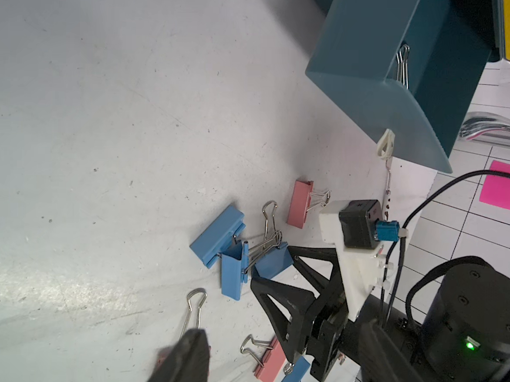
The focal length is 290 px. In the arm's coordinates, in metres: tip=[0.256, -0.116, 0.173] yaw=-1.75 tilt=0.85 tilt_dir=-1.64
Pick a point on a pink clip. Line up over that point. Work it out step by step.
Pink clip: pixel (268, 360)
Going straight down, the gripper lands at: (95, 191)
Offset right in the picture ≈ 0.141 m
Offset up in the picture ≈ -0.271 m
Picture right, in the arm's axes = (cos(yaw), sin(yaw)) = (cos(-1.75), sin(-1.75)) = (-0.178, -0.984)
Picture up, in the arm's axes = (-sin(yaw), cos(yaw)) = (0.984, -0.178)
Move = offset right * picture right + offset up * picture up = 0.141 * (-0.178, -0.984) + (-0.271) * (0.984, -0.178) = (-0.292, -0.091) m
Goal = tip + move = (0.256, -0.116) + (-0.292, -0.091) = (-0.036, -0.207) m
Length of the move = sqrt((-0.292)^2 + (-0.091)^2) = 0.306 m
Lined up already (within 0.02 m)? 0.306 >= 0.02, so no
